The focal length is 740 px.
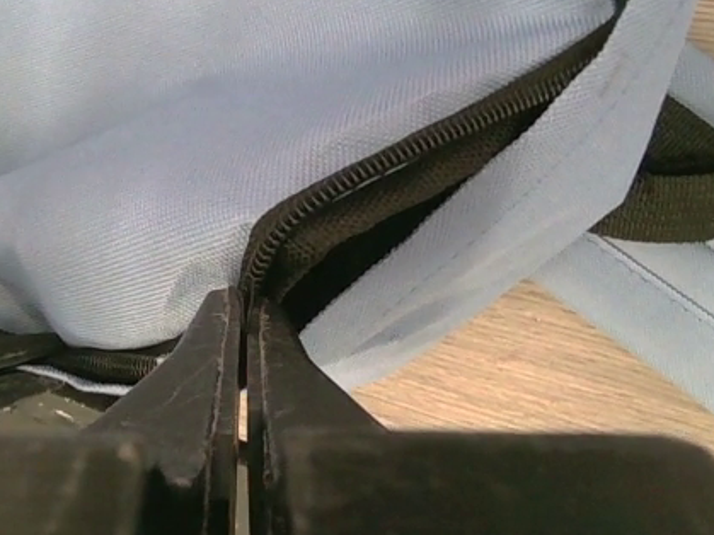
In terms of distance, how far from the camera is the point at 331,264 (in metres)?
0.163

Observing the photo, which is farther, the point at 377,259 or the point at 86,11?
the point at 86,11

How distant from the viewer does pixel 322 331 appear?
0.530ft

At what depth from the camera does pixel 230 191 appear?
0.159 meters

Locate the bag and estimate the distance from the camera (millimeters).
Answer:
(181,43), 209 millimeters

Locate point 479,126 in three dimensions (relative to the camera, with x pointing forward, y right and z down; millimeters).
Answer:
(160, 25, -30)

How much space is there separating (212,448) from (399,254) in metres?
0.094

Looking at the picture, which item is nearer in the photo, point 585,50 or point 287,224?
point 287,224

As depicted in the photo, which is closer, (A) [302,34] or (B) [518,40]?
(B) [518,40]

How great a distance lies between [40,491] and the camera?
3.2 centimetres

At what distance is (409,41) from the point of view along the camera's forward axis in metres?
0.185

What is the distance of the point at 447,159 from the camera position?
0.160 m

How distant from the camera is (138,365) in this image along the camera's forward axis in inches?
7.15

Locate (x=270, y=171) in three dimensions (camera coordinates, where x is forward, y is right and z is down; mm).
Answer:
(161, -20, -21)

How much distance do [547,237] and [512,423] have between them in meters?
0.109

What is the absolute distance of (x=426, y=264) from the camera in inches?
6.56

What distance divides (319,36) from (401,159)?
56 mm
